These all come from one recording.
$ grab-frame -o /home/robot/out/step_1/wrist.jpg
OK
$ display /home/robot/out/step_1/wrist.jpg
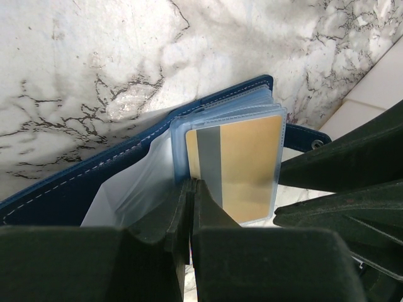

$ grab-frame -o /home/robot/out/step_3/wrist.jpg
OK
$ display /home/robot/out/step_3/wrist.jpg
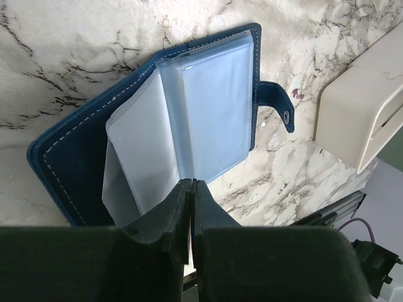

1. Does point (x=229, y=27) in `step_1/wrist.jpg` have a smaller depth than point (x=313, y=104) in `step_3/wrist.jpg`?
Yes.
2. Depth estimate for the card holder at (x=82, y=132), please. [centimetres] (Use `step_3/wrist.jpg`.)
11.1 cm.
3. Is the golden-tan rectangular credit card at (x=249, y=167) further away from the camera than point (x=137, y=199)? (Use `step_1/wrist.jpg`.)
Yes.
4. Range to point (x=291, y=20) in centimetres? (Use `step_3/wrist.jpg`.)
18.2 cm.
